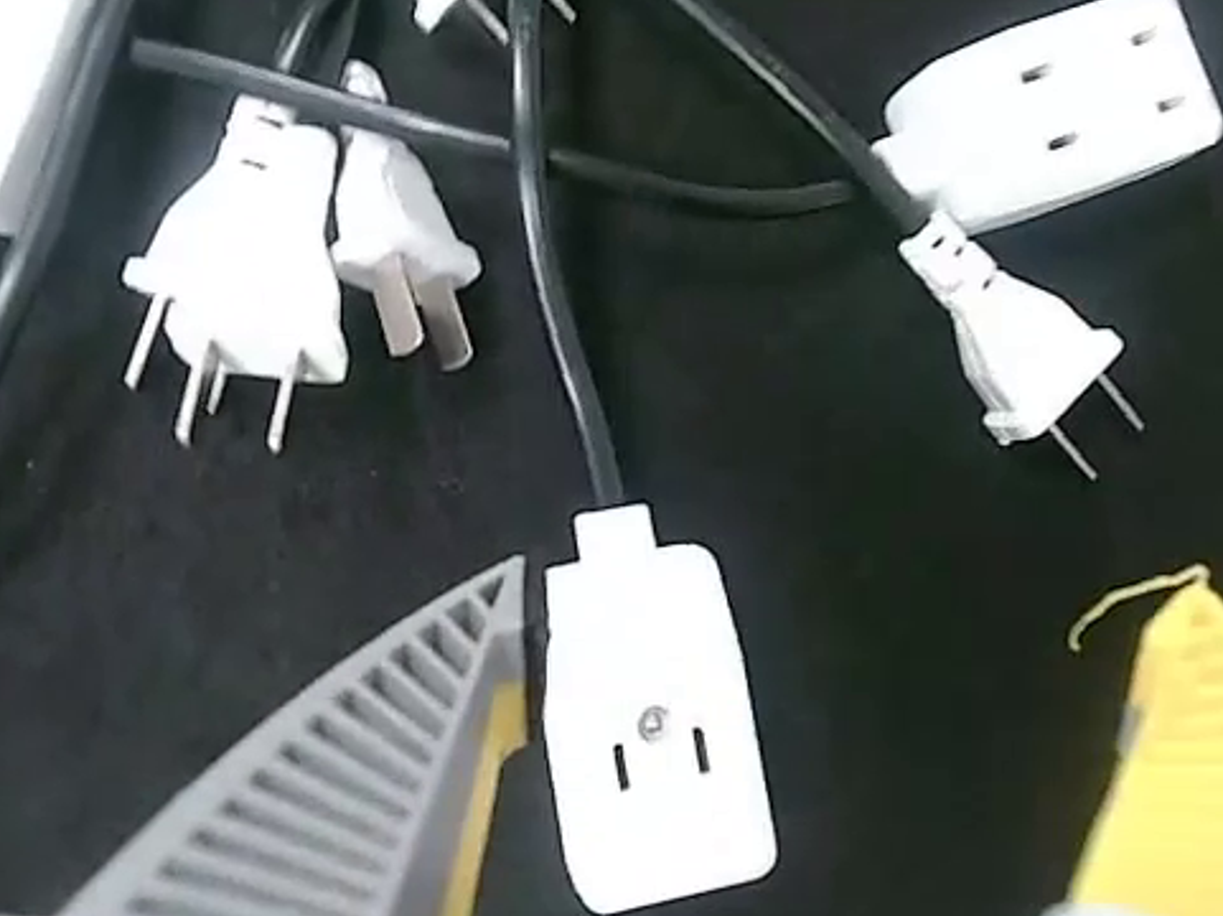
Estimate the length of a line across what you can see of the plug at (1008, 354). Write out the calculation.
Actual size: about 2.1 cm
Edge pixels: (979, 398), (1051, 293)
Apparent size = sqrt((1051 - 979)^2 + (398 - 293)^2) = 127 px
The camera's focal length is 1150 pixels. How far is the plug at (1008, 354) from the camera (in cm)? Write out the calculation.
Distance = focal length * actual size / apparent size = 1150 * 2.1 / 127 = 19.0 cm
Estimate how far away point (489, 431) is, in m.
0.192
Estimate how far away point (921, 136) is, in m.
0.193
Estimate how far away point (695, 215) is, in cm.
20.2
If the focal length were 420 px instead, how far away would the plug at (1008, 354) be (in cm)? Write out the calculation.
Distance = focal length * actual size / apparent size = 420 * 2.1 / 127 = 6.9 cm
